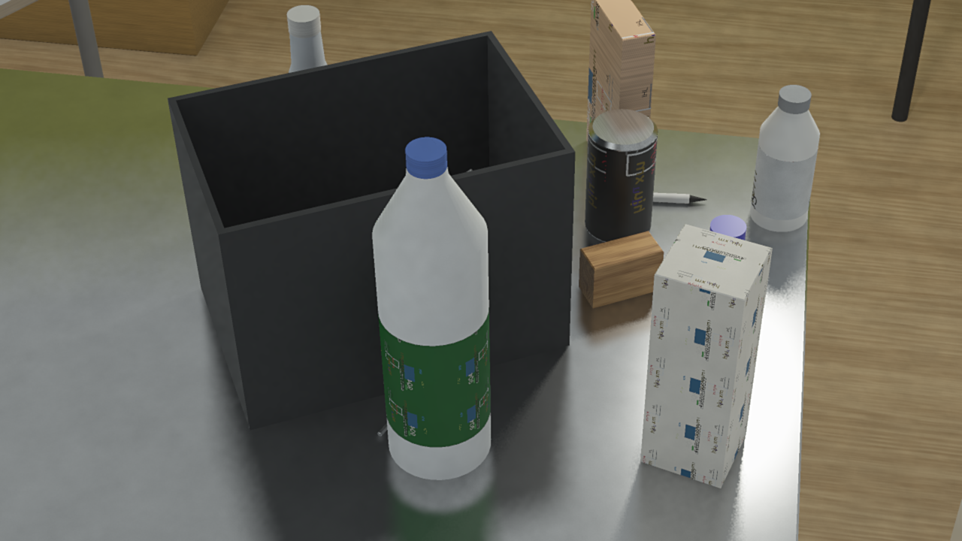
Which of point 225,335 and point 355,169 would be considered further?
point 355,169

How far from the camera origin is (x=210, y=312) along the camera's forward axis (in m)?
1.461

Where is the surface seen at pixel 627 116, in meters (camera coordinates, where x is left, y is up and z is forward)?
(-0.141, 0.148, 1.490)

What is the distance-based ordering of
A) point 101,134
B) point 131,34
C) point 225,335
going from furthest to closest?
1. point 131,34
2. point 101,134
3. point 225,335

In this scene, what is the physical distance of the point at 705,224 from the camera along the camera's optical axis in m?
1.557

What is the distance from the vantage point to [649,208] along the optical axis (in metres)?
1.521

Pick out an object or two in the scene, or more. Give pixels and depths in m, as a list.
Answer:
- block [619, 269]: 1.444 m

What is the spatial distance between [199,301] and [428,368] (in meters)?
0.348

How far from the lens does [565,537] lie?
1.257 meters

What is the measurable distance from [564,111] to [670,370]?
1591mm

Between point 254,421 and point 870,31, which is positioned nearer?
point 254,421

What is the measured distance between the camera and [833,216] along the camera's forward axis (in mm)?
2548

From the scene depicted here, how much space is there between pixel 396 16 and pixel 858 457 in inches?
53.30

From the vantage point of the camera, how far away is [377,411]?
4.487 ft

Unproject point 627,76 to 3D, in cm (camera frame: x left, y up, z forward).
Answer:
(-14.3, 18.9, 151.6)

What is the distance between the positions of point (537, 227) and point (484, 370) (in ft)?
0.465

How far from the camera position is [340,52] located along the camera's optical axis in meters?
2.941

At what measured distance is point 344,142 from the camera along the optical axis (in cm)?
144.0
